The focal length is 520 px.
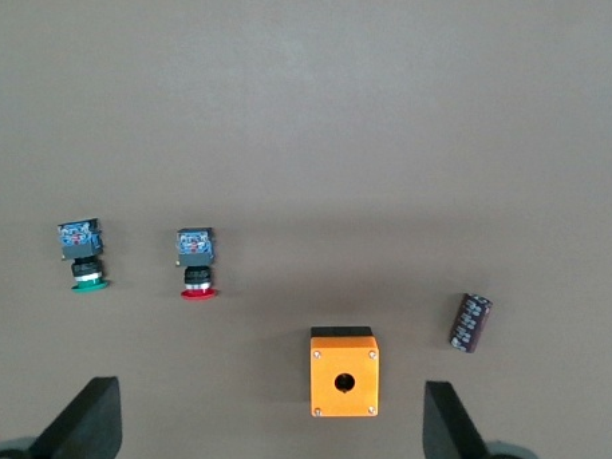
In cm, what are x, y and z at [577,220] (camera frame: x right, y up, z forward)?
(31.2, 1.1, 58.8)

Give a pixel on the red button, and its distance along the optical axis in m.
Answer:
(197, 264), 0.570 m

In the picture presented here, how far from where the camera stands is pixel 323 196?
1.917 feet

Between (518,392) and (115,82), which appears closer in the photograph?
(115,82)

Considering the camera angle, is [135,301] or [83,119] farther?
[135,301]

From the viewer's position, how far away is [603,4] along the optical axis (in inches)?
21.39

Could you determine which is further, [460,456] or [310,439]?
[310,439]

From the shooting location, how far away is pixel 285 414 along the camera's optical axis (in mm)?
634

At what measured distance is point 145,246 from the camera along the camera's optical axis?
59.7cm

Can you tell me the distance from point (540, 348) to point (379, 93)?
1.170 feet

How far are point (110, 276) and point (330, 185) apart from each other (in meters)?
0.274

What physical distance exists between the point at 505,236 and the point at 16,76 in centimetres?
57.5

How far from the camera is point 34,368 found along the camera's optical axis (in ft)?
2.047

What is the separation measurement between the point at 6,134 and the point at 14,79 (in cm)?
6.1

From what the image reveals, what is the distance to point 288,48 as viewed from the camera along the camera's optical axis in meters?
0.554

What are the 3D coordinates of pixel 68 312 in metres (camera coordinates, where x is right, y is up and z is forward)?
(-0.277, -0.097, 0.611)

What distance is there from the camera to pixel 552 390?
24.69 inches

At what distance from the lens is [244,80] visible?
561 millimetres
